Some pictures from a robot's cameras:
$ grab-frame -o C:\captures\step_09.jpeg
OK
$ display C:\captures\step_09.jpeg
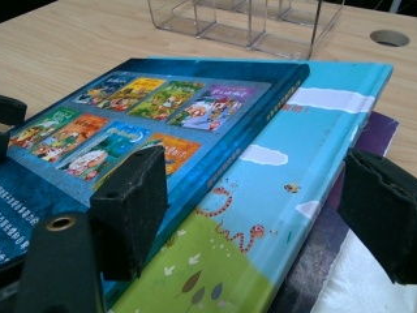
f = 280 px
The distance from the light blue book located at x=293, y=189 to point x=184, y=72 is 16.5 cm.
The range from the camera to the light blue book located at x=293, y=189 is 12.9 cm.
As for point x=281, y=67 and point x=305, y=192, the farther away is point x=281, y=67.
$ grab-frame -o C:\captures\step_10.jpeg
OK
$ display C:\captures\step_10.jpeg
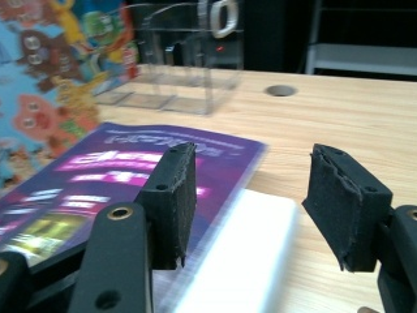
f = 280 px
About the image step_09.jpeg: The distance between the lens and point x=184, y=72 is 25.4 cm.
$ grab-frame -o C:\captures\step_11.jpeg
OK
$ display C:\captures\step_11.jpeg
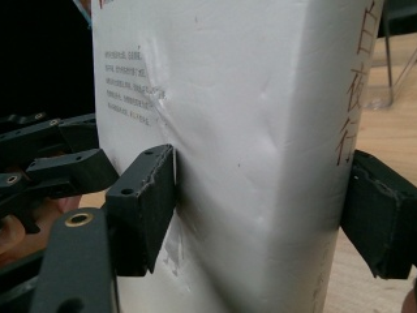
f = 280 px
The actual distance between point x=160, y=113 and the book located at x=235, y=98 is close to 3.9 cm.
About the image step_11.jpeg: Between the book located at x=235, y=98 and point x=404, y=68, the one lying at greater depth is point x=404, y=68.
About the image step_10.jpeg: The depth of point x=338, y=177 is 8.1 cm.
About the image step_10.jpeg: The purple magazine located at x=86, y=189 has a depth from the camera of 20.9 cm.
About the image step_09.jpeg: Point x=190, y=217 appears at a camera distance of 13.2 cm.
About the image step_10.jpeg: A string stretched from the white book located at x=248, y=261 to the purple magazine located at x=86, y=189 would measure 12.7 cm.
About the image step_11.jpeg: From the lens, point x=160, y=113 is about 10.3 cm away.
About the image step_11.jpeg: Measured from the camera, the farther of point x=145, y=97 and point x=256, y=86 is point x=145, y=97.
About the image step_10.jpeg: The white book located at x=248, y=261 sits 15.3 cm from the camera.
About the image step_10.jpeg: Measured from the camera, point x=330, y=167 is 8.6 cm away.
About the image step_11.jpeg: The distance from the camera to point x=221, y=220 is 8.4 cm.
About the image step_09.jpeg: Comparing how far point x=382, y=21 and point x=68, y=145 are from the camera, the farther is point x=382, y=21.
